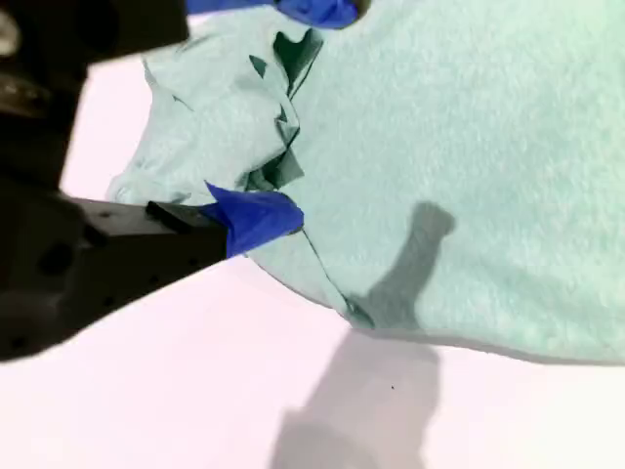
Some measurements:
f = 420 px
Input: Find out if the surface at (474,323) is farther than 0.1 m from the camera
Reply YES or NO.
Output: YES.
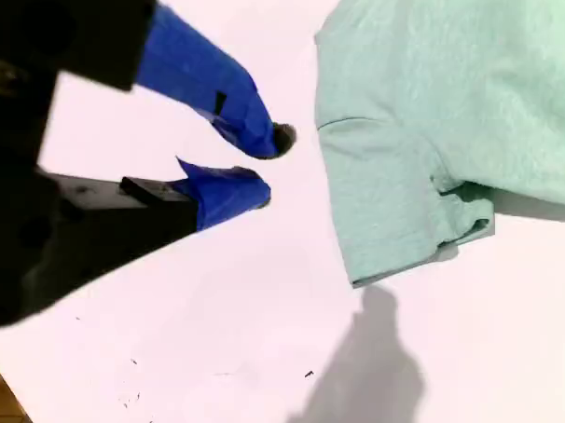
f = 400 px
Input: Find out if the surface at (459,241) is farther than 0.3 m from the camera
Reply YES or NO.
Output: NO.
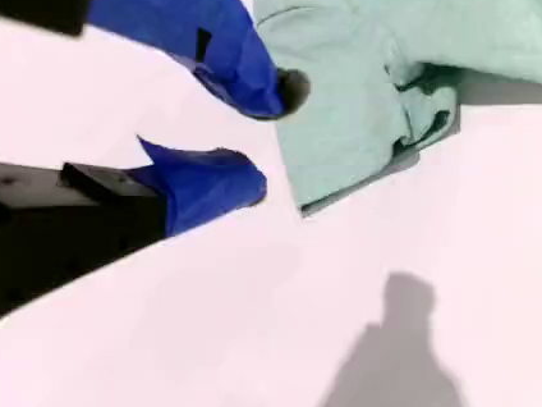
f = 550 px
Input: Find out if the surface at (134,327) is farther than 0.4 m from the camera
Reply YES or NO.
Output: NO.
